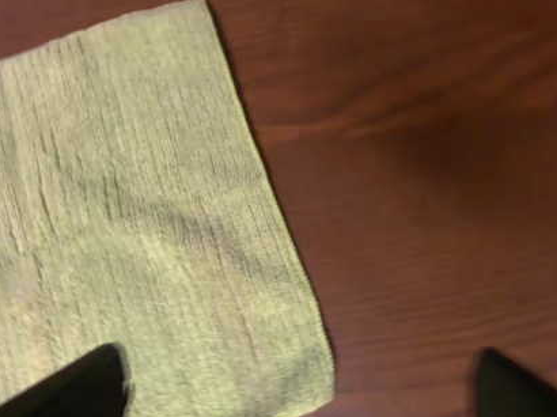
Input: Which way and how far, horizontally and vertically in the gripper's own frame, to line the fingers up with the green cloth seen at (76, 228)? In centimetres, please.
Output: The in-plane displacement from the gripper axis to the green cloth seen at (76, 228) amounts to 15.0 centimetres to the left and 5.9 centimetres down.
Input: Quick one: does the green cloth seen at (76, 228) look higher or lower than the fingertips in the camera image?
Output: In the camera image, the green cloth seen at (76, 228) appears higher than the fingertips.
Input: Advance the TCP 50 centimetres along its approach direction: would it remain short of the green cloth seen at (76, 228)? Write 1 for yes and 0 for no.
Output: 0
